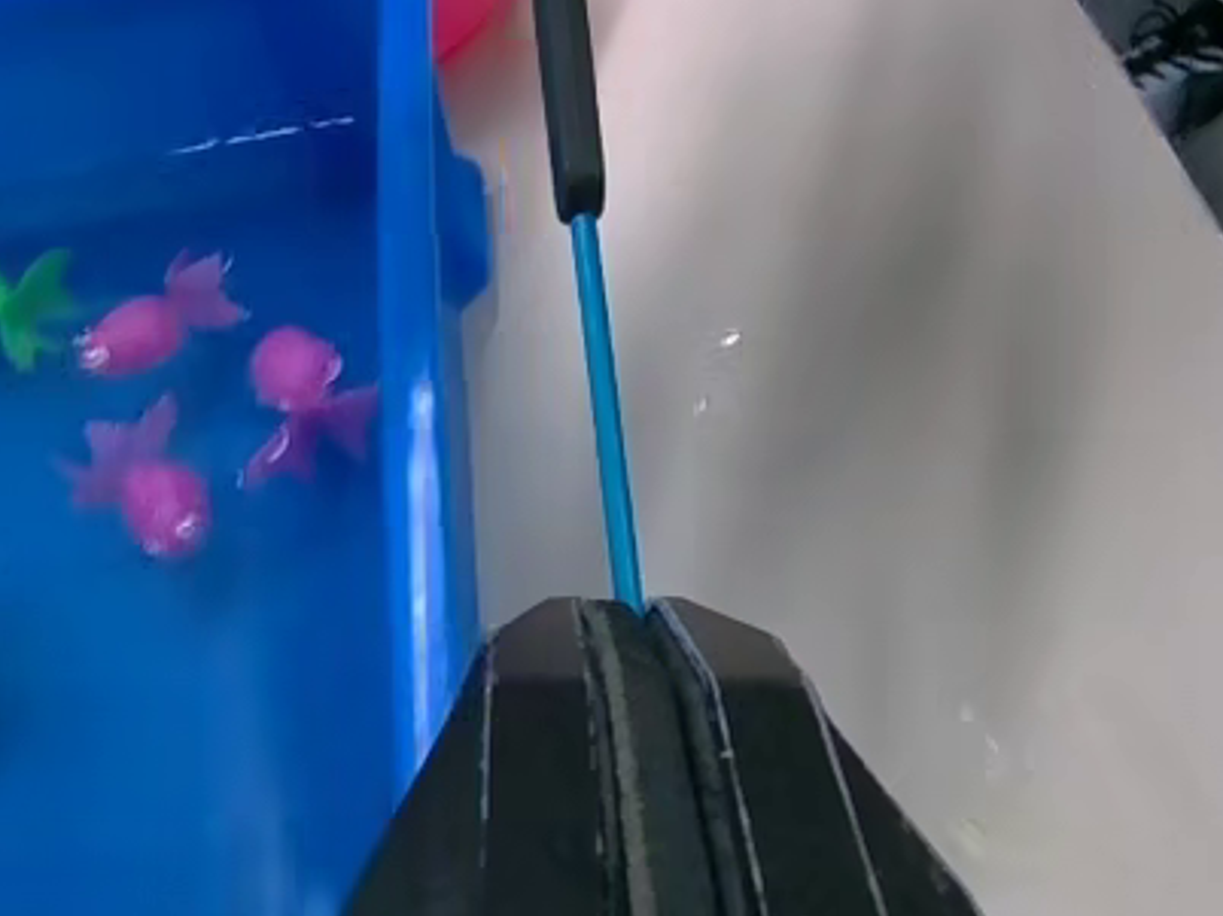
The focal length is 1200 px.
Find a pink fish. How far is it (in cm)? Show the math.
Location: (147, 330)
Edge pixels: (80, 357), (220, 282)
Apparent span = √((220 - 80)² + (357 - 282)²) = 159 px
Real span ≈ 3.6 cm
Depth = focal length · real span / apparent span = 1200 · 3.6 / 159 = 27.2 cm
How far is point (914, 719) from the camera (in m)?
0.250
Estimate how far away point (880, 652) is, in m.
0.258
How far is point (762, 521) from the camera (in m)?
0.276
